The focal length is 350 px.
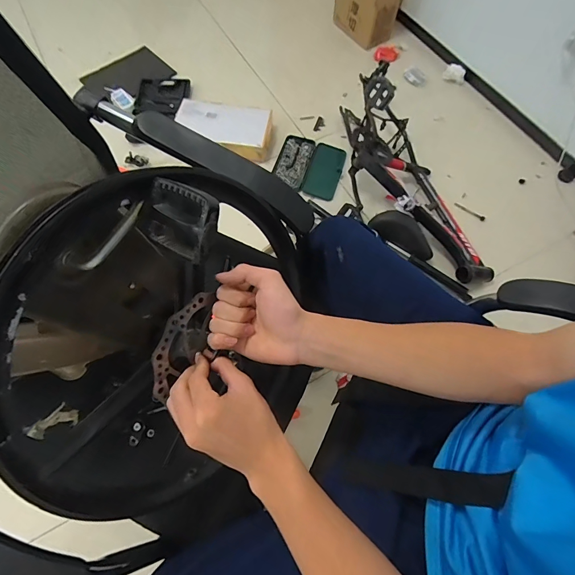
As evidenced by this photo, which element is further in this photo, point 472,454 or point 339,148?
point 339,148

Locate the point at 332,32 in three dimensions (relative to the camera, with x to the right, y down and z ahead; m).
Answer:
(0.207, -1.179, 1.627)

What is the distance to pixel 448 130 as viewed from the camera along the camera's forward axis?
4.624 ft

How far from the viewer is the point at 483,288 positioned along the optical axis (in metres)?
1.111

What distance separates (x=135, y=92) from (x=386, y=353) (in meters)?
1.620

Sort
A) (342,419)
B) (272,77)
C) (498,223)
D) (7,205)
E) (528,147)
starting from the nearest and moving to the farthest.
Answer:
(7,205) → (342,419) → (498,223) → (528,147) → (272,77)

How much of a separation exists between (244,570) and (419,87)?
1.746 m

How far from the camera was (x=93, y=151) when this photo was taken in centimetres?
53.9

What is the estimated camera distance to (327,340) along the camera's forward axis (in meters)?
0.358

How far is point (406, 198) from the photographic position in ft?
3.625

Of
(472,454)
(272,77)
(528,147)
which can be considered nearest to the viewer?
(472,454)

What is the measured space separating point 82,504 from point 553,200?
159.7 cm

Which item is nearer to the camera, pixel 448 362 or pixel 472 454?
pixel 448 362

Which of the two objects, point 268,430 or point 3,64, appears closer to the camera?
point 268,430

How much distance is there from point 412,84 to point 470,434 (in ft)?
5.136

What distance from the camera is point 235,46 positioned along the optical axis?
62.71 inches

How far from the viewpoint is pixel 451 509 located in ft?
1.223

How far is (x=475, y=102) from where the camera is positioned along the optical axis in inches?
58.07

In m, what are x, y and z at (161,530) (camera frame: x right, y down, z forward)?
(-0.185, 0.357, 0.516)

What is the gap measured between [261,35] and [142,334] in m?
1.668

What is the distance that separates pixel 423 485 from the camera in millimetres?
401

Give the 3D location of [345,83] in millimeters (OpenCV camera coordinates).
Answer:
(248, -869, 1497)

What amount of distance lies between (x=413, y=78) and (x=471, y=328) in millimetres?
1549
